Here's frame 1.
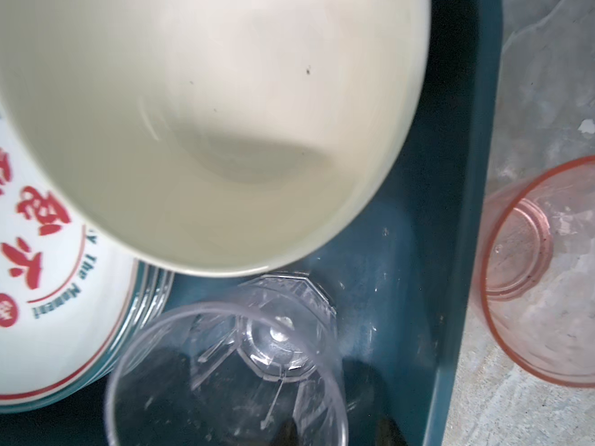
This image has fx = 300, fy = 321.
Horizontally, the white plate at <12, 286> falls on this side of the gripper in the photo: left
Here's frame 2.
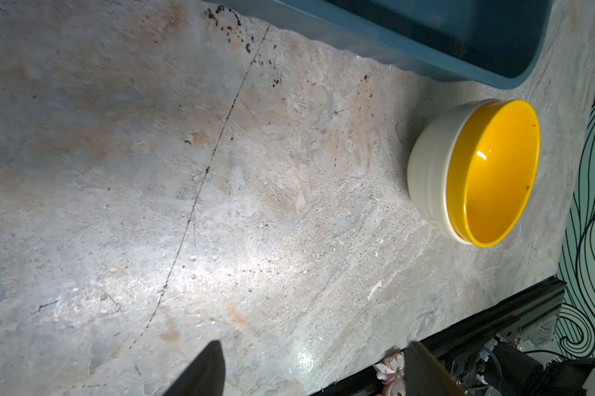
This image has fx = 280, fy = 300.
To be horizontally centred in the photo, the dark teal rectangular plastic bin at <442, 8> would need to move left.
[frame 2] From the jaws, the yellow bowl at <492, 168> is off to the right as seen in the photo.
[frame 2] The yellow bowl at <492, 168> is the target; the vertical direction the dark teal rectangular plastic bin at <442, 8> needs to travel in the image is down.
